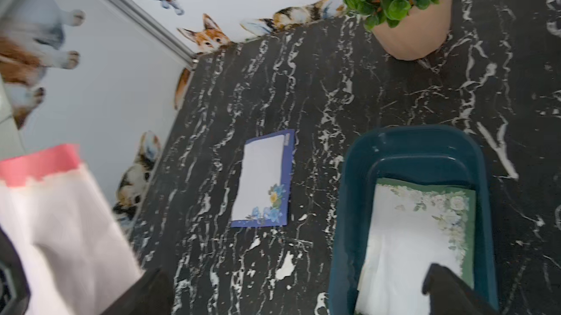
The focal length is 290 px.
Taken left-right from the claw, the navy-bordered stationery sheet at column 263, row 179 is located 0.072 metres left.
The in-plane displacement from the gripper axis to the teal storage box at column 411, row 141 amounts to 0.149 metres right and 0.112 metres down.
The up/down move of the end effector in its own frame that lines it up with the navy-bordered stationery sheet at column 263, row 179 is 0.246 metres down.
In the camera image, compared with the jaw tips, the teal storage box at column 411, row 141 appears higher.
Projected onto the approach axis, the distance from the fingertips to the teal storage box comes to 0.273 metres.
